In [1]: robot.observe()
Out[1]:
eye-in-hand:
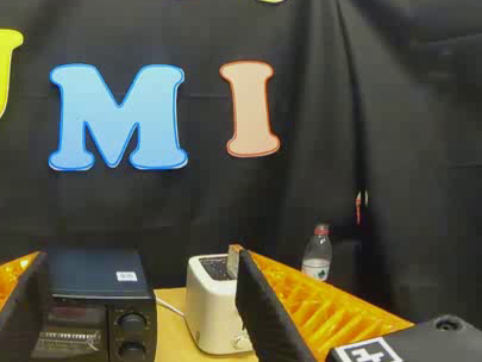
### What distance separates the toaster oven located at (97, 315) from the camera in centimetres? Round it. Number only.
47

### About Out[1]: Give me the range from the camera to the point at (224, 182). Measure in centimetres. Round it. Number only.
104

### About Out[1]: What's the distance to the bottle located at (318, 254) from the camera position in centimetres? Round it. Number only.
78

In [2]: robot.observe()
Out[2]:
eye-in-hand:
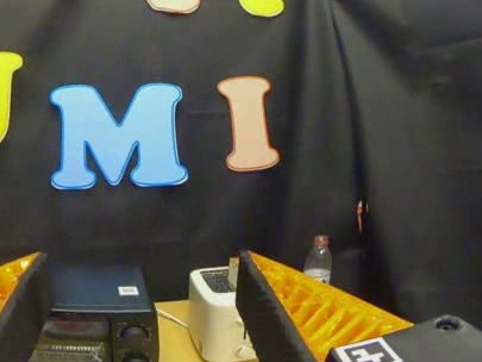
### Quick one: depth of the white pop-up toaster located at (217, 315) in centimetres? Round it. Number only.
60

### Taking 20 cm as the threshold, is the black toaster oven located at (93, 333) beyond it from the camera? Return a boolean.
true

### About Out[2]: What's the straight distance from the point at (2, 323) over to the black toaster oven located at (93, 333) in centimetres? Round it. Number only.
47

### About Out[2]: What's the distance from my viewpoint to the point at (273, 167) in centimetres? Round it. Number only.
112

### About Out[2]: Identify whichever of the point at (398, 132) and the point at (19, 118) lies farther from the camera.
point at (398, 132)

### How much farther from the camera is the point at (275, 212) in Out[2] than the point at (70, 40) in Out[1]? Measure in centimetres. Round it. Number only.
31

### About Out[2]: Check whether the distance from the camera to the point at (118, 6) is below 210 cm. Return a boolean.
true

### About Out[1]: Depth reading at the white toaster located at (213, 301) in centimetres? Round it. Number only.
59

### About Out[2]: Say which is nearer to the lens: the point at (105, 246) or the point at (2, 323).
point at (2, 323)

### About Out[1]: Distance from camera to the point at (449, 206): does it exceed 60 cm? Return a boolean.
true

